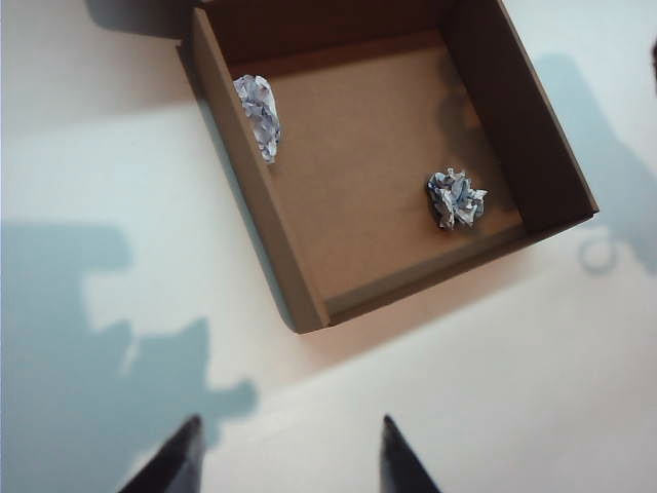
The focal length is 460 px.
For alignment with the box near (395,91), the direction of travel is right.
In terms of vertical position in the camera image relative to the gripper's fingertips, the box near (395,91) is further up.
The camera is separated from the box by 35.6 centimeters.
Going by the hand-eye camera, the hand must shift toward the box up.
